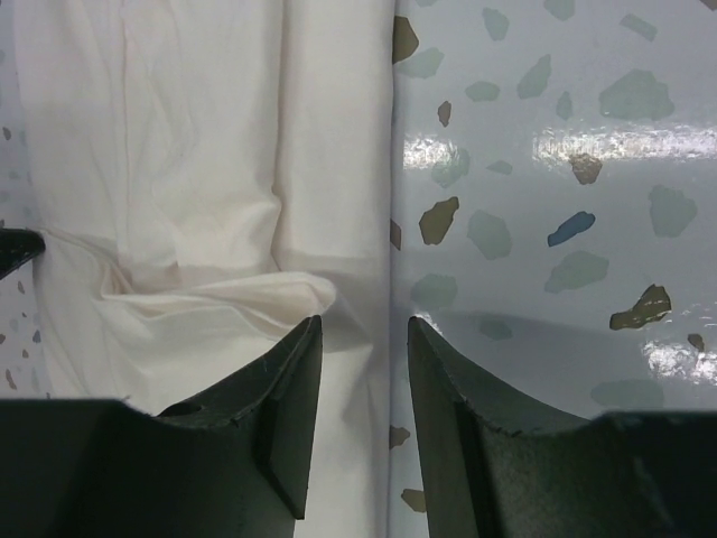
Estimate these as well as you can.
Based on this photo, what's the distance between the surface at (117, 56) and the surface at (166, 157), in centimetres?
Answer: 7.7cm or so.
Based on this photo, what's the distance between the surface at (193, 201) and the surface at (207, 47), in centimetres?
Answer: 6.9cm or so.
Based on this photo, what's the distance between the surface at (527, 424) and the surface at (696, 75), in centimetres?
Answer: 13.5cm or so.
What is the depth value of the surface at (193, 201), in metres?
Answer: Estimated at 0.194m.
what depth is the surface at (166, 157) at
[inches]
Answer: The depth is 8.3in.
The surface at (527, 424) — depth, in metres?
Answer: Estimated at 0.040m.
